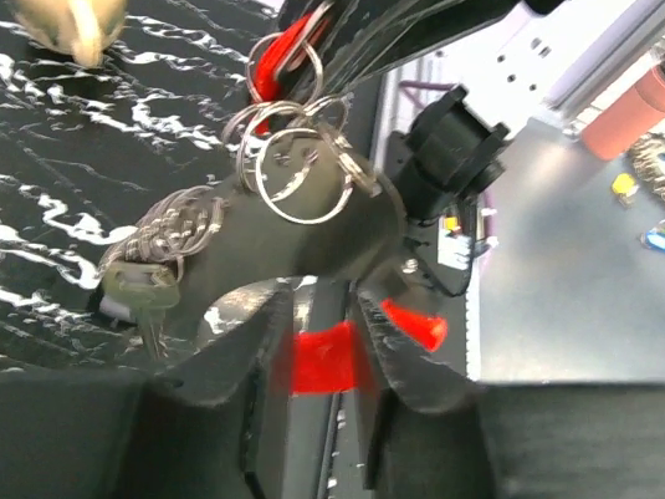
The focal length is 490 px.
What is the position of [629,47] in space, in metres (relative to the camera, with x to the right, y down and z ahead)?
(0.405, -0.275, 0.650)

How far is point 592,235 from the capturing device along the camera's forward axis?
0.63 metres

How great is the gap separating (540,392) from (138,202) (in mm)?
435

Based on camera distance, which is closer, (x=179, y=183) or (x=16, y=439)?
(x=16, y=439)

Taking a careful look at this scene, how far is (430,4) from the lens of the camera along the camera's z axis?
11.1 centimetres

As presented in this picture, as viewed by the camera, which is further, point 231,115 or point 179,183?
point 231,115

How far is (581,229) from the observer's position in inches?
24.60

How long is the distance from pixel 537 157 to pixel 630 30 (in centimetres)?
20.7

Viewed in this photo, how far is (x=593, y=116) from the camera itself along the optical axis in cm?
76.4

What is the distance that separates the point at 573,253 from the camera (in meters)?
0.59

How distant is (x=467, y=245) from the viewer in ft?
1.76

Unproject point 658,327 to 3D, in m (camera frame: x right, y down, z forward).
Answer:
(0.393, 0.094, 0.583)

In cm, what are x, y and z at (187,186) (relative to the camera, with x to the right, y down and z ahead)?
(-13.7, -6.0, 45.4)

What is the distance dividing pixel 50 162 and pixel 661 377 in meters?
0.67

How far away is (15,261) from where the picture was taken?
36.7 cm

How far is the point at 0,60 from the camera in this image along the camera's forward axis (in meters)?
0.45

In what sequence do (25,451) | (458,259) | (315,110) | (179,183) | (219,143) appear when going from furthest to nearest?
(458,259)
(219,143)
(179,183)
(315,110)
(25,451)

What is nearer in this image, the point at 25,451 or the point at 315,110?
the point at 25,451

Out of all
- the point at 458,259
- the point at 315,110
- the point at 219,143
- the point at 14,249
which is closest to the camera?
the point at 315,110

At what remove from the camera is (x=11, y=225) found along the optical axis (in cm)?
37.9

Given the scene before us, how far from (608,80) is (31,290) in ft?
2.49

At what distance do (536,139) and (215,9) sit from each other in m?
0.47

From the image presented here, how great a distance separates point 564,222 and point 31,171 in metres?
0.59
